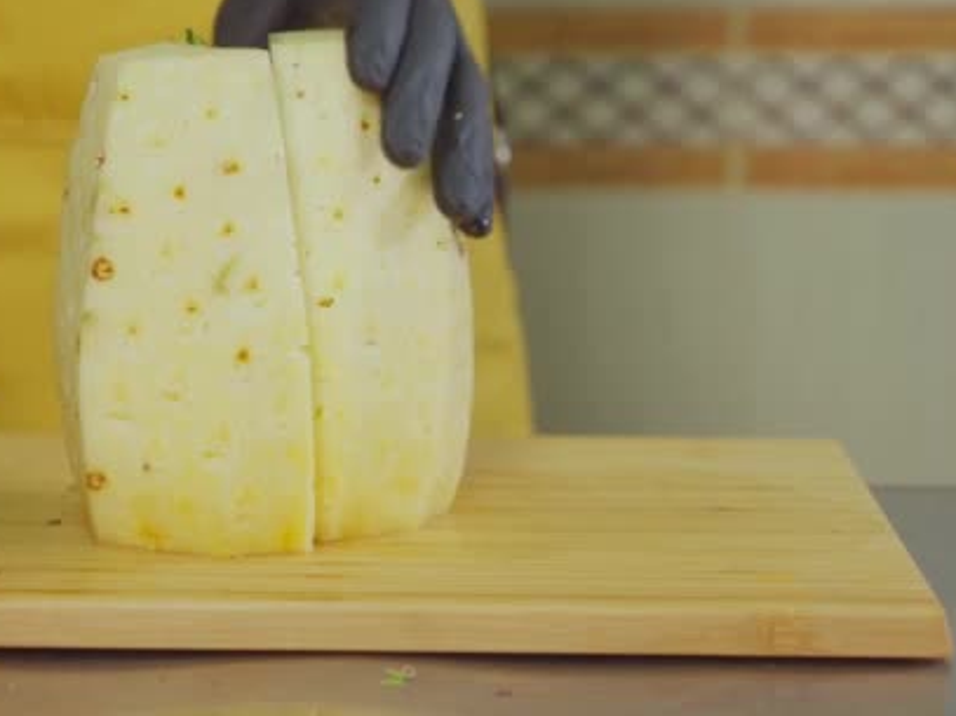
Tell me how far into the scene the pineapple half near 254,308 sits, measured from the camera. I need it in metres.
1.072
